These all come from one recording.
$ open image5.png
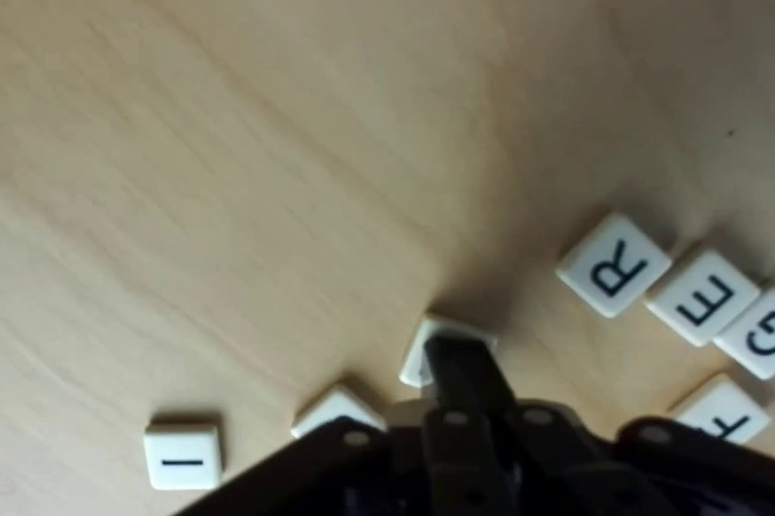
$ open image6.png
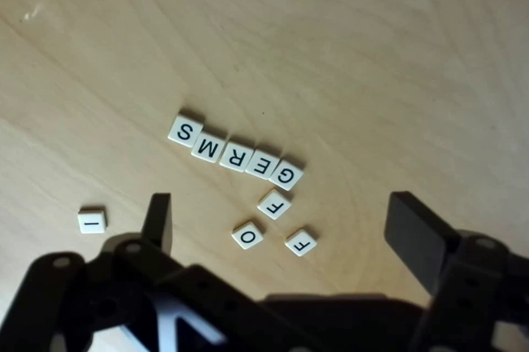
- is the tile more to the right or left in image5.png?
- right
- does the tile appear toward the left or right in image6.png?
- left
